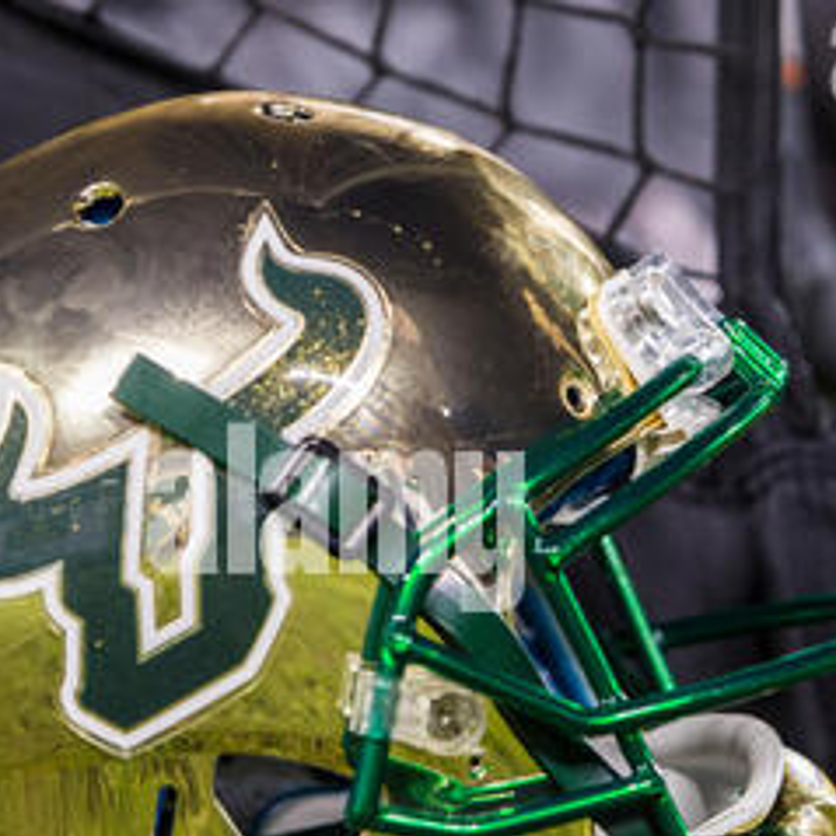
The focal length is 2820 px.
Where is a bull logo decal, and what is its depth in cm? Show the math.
Location: (187, 487)
Endpoints: (61, 704), (348, 264)
Apparent span = √((348 − 61)² + (704 − 264)²) = 525 px
True span ≈ 14.8 cm
Distance from the camera = focal length × true span ÷ apparent span = 2820 × 14.8 ÷ 525 = 79.5 cm
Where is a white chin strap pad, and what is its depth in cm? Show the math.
Location: (715, 771)
Endpoints: (599, 746), (781, 785)
Apparent span = √((781 − 599)² + (785 − 746)²) = 186 px
True span ≈ 5.8 cm
Distance from the camera = focal length × true span ÷ apparent span = 2820 × 5.8 ÷ 186 = 87.9 cm
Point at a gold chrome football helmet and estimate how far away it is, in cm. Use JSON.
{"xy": [281, 557], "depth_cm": 79.0}
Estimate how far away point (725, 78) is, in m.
1.03
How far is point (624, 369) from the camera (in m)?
0.82
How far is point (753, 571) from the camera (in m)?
1.01
